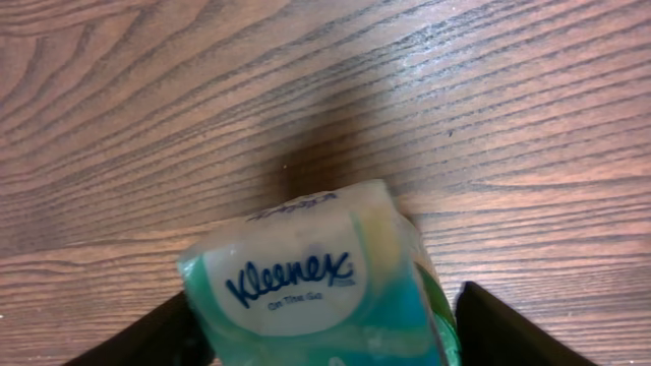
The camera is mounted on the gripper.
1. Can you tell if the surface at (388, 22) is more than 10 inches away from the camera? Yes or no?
No
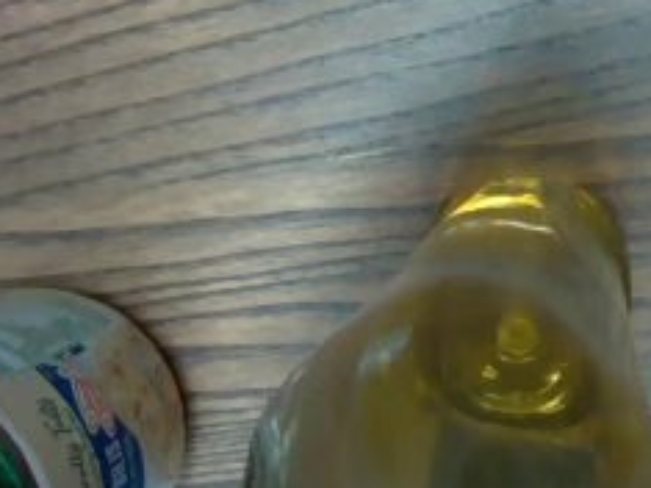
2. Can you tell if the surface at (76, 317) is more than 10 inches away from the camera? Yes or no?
No
